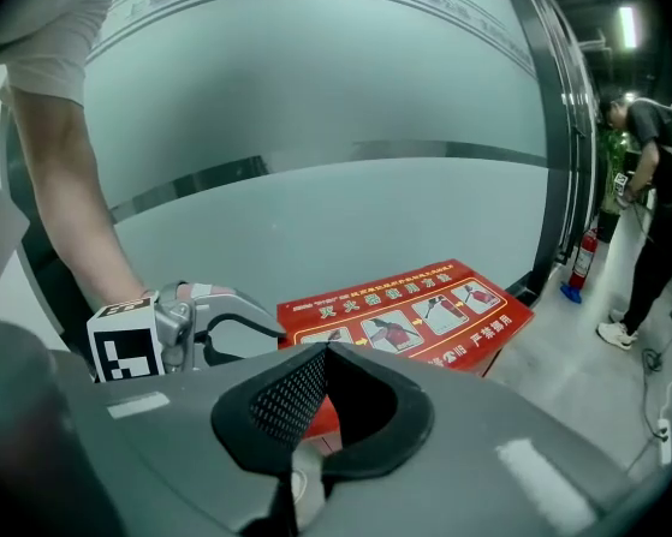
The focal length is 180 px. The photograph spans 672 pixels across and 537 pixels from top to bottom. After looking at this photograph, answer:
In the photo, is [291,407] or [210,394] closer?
[210,394]

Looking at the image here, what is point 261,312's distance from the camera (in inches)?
7.52

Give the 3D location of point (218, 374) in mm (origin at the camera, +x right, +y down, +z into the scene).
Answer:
(-50, 46, 64)

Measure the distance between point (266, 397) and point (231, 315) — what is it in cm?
13.6

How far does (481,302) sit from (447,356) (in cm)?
10.5

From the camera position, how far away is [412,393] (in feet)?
0.20

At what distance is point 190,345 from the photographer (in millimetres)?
147

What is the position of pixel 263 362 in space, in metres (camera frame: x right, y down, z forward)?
(-0.035, 0.046, 0.081)

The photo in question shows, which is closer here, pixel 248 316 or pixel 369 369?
pixel 369 369

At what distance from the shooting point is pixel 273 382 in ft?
0.22

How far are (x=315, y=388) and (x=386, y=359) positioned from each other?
0.140ft

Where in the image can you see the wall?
[337, 96]

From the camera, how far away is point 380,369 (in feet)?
0.25

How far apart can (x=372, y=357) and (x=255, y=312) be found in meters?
0.14

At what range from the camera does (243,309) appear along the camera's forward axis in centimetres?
17.8

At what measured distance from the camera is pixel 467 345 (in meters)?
0.17

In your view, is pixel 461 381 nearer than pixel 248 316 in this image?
Yes

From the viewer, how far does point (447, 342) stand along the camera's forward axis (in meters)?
0.18
